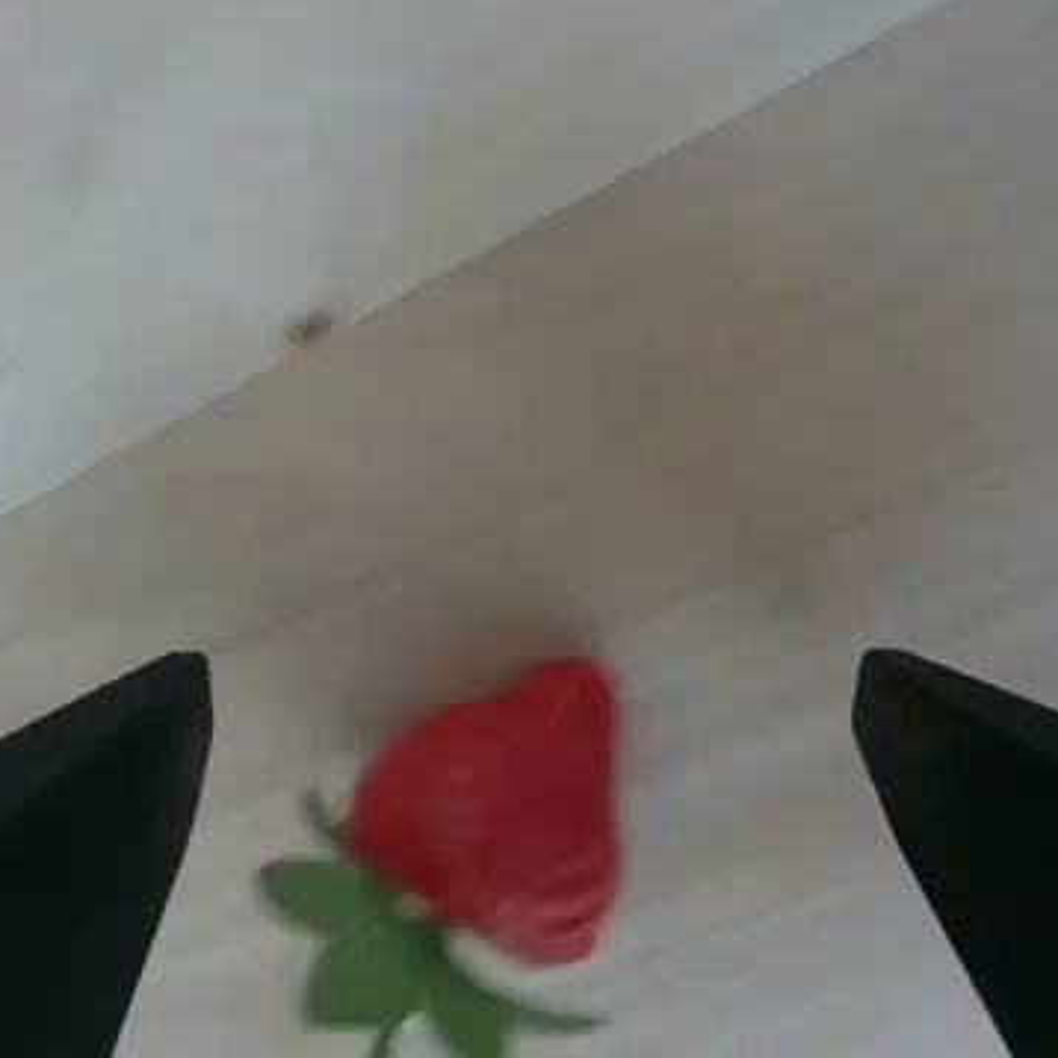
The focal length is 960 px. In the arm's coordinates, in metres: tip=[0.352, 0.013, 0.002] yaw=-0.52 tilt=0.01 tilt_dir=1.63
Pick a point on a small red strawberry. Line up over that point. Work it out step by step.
Small red strawberry: at (495, 808)
Where the gripper would land: (540, 668)
Error right in the picture ≈ -0.006 m
Error up in the picture ≈ -0.016 m
Picture right, in the arm's axes = (cos(yaw), sin(yaw)) = (cos(-0.52), sin(-0.52)) = (0.868, -0.497)
Picture up, in the arm's axes = (-sin(yaw), cos(yaw)) = (0.497, 0.868)
Move = error right × picture right + error up × picture up = -0.006 × (0.868, -0.497) + (-0.016) × (0.497, 0.868) = (-0.013, -0.011) m
New position = tip + move = (0.352, 0.013) + (-0.013, -0.011) = (0.339, 0.002) m
Distance to move = √((-0.013)² + (-0.011)²) = 0.017 m
Lined up to begin with (within 0.02 m)? 0.017 < 0.02, so yes
